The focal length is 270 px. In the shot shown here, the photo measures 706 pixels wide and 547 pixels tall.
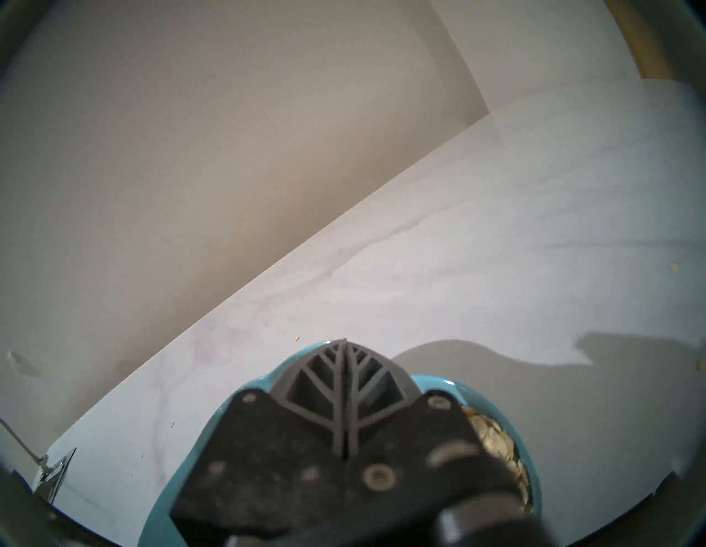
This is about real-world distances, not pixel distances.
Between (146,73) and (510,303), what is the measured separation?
3.374 ft

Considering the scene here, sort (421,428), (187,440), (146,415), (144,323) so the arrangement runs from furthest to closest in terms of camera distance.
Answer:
(144,323) → (146,415) → (187,440) → (421,428)

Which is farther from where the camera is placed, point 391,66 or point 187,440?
point 391,66

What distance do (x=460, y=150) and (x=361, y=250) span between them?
1.215 ft

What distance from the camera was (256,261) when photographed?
889 millimetres

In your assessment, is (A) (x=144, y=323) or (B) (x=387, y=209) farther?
(A) (x=144, y=323)

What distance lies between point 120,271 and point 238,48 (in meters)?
0.79

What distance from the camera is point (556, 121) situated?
40.5 cm

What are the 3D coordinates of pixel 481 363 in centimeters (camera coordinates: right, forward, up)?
(8.5, 16.5, -6.0)

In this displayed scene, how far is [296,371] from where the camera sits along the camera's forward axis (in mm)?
90

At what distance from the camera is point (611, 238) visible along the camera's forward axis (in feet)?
0.56

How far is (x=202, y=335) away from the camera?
0.60 meters

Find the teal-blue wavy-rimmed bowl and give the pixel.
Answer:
[164,508]

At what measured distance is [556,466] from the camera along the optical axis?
0.10 metres

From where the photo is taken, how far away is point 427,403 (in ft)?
0.24

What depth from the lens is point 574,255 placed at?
0.18 metres

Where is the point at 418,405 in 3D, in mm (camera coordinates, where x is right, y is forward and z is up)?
(20, 73, -38)

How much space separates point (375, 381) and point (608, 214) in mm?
245
